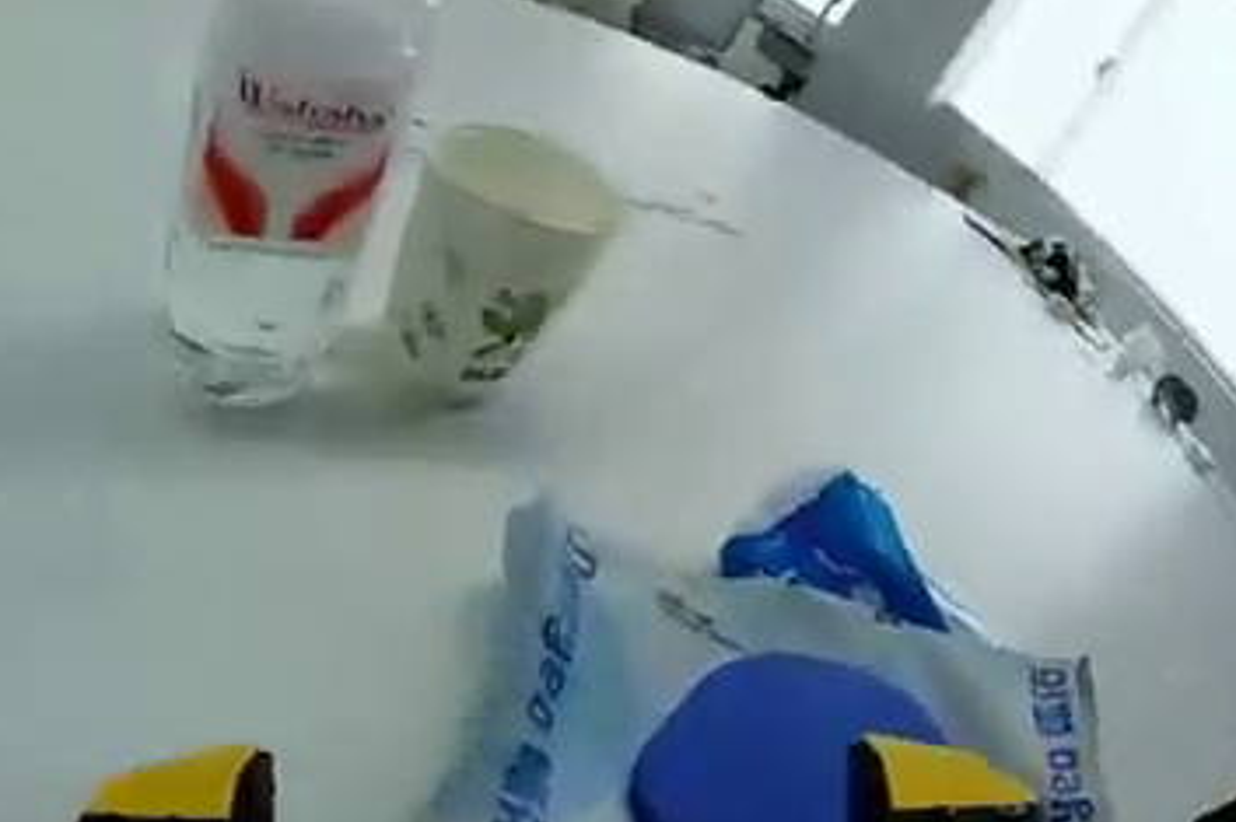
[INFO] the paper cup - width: 2.2 in
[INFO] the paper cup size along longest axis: 3.8 in
